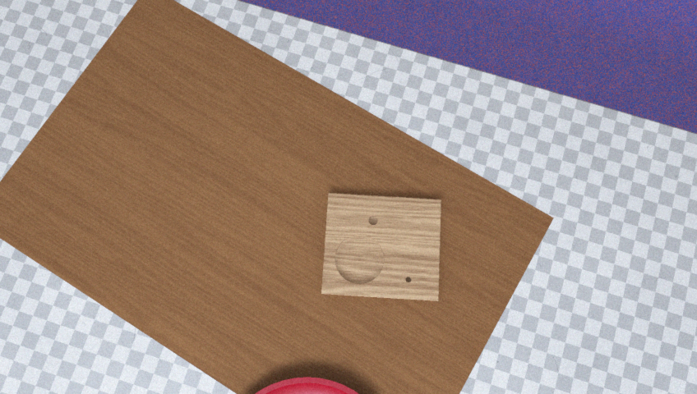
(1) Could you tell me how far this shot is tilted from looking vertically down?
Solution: around 11°
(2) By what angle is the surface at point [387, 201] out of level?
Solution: around 0°
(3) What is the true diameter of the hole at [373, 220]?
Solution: around 1 cm
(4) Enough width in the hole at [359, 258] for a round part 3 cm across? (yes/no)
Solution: yes
